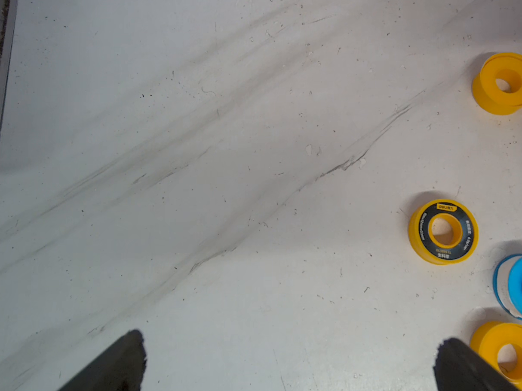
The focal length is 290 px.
Splitting the image down the middle and listing items per half, on which half's list, left or right, does the black-yellow spool near (443, 231) appear?
right
Suppose the arm on whichever side of the frame is closer handles the black-yellow spool near (443, 231). Is that the right-side arm?
yes
